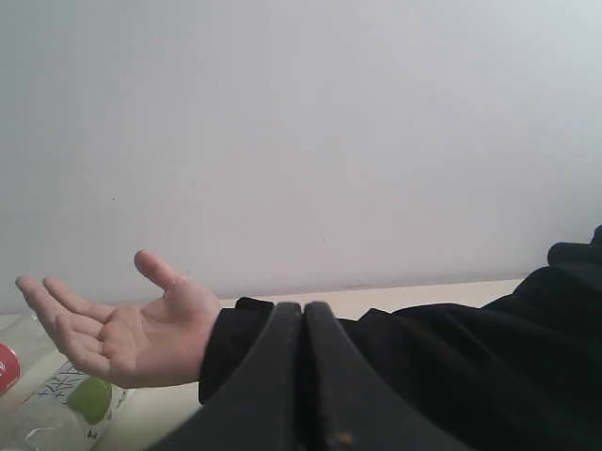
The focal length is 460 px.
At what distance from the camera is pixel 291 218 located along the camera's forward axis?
2.265ft

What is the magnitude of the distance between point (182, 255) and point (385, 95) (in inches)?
14.78

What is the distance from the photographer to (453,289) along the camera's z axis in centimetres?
70.5

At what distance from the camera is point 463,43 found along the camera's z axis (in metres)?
0.63

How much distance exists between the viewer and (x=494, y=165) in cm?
69.5

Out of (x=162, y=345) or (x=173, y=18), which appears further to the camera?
(x=173, y=18)

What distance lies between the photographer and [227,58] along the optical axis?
61.4cm

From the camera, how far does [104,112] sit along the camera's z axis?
0.62 metres

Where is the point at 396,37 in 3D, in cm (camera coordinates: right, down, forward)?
(13.0, -22.8, 62.3)

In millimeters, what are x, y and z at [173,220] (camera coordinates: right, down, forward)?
(-184, 19, 677)

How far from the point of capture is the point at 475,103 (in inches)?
26.06

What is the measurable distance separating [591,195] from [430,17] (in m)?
0.38

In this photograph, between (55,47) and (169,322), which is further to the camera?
(55,47)

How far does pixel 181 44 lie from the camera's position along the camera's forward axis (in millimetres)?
604

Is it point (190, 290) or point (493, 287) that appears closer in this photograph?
point (190, 290)

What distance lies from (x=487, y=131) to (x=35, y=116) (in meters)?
0.62

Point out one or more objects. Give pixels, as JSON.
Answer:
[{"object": "black sleeve", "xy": [451, 367]}]

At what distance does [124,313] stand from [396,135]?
0.45 meters
